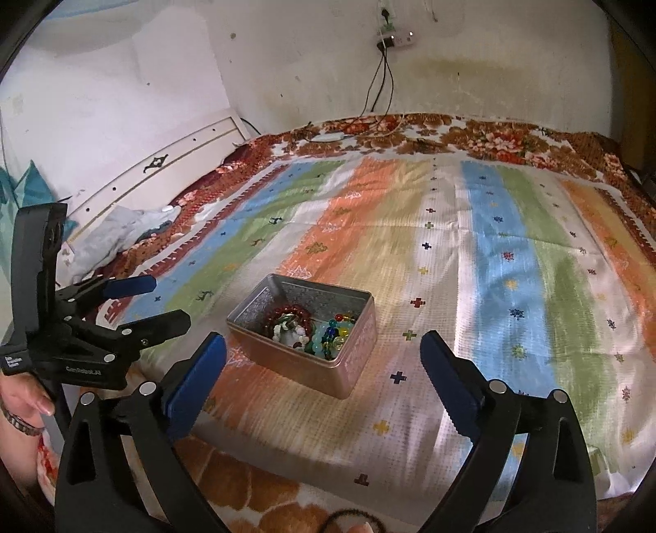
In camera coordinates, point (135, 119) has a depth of 71.2 centimetres.
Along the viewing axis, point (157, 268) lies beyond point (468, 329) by 25.5 centimetres.
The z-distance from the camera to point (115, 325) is 36.7 centimetres.
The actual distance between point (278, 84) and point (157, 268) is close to 108.6 centimetres.
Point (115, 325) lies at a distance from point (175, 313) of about 40.9 centimetres.
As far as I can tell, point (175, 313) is 14.2 centimetres from the camera.
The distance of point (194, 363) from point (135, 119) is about 121.9 centimetres.
